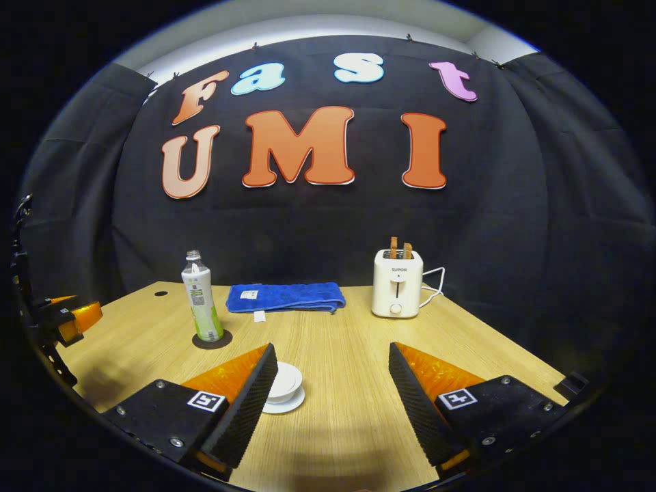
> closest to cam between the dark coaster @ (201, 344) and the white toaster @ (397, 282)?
dark coaster
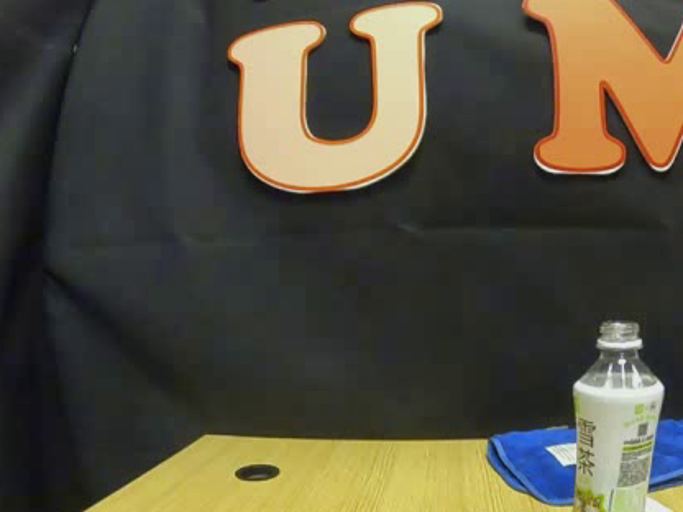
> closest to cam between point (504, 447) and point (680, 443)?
point (680, 443)
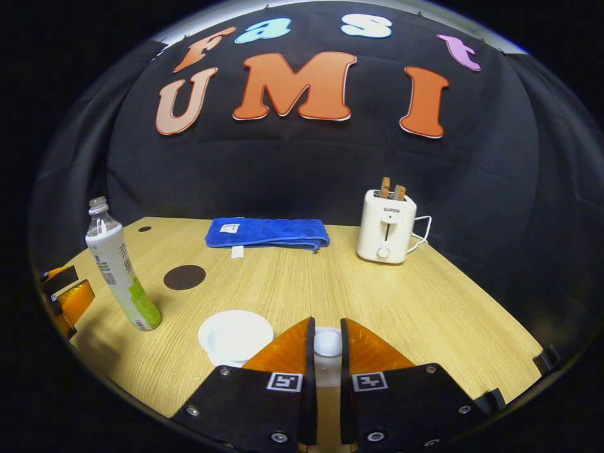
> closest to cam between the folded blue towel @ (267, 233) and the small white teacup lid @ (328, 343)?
small white teacup lid
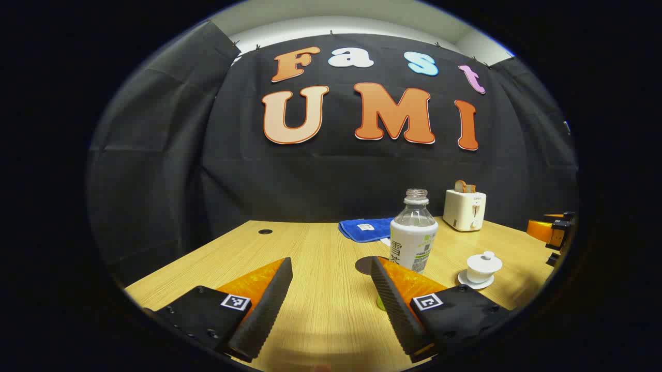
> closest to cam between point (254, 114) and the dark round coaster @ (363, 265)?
dark round coaster @ (363, 265)
